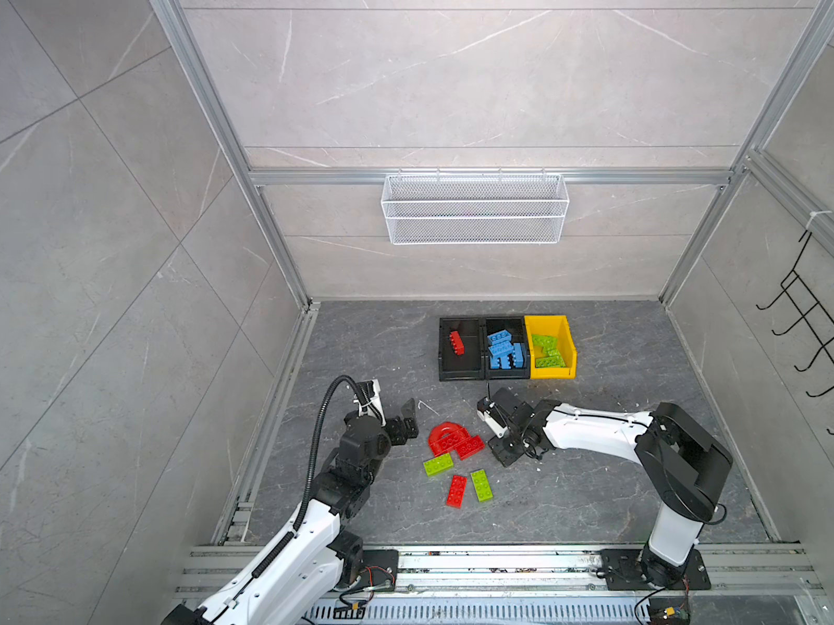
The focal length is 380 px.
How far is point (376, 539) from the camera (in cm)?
79.5
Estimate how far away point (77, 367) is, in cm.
54.8
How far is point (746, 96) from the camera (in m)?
0.816
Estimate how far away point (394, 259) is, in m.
1.145
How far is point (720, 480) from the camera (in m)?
0.486
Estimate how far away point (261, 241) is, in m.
1.047
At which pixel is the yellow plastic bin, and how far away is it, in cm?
(552, 346), 110.6 cm
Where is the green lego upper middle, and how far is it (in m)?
(551, 359), 1.055 m
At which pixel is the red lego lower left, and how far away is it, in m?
(457, 490), 0.837 m
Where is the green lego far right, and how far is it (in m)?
(546, 344), 1.094 m
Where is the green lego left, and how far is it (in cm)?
(440, 464), 87.3 cm
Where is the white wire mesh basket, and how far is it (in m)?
(411, 215), 0.956 m
